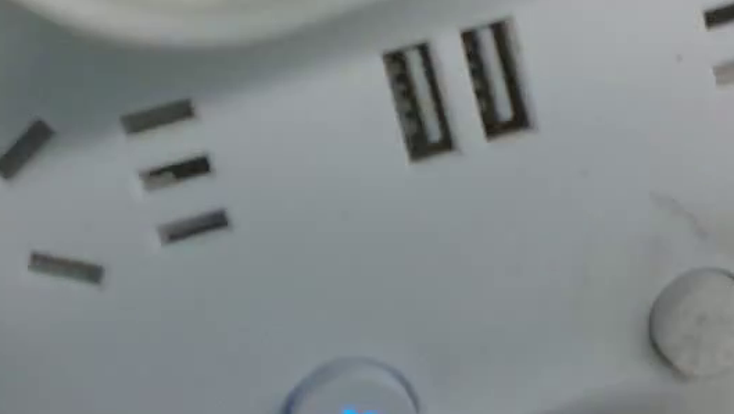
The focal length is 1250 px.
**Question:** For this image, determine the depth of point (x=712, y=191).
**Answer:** 0.139 m

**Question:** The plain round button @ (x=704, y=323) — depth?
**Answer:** 0.142 m

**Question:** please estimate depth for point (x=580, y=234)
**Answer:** 0.139 m

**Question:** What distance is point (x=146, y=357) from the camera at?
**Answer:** 0.138 m

